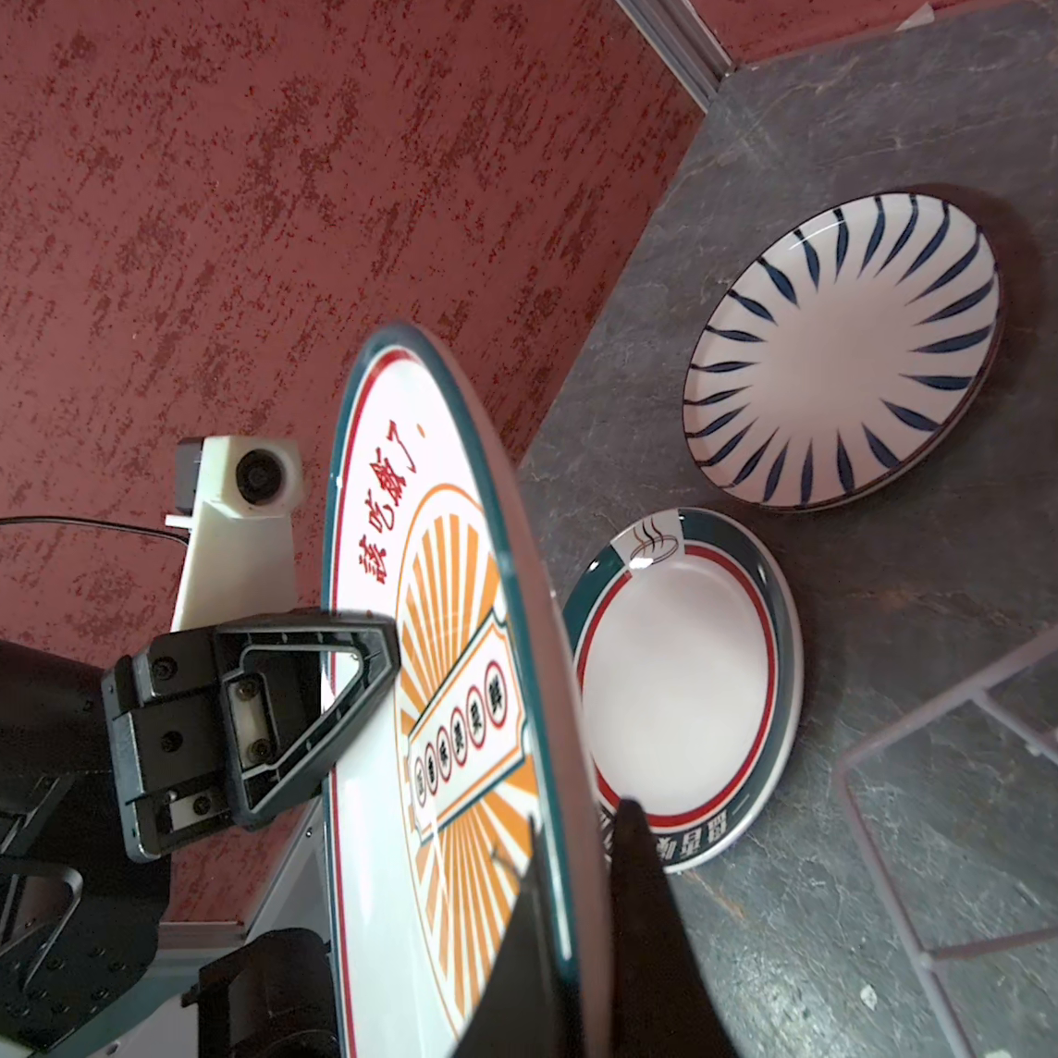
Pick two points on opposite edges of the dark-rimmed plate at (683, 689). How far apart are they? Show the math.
True span ≈ 19.2 cm
Edge pixels: (664, 511), (720, 854)
Apparent span = √((720 - 664)² + (854 - 511)²) = 348 px
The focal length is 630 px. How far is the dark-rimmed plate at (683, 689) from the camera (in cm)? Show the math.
Depth = focal length · true span / apparent span = 630 · 19.2 / 348 = 34.8 cm
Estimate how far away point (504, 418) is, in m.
0.668
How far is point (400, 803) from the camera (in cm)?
18.7
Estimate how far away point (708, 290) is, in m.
0.513
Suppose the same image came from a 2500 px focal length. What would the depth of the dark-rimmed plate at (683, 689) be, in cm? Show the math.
Depth = focal length · true span / apparent span = 2500 · 19.2 / 348 = 137.9 cm
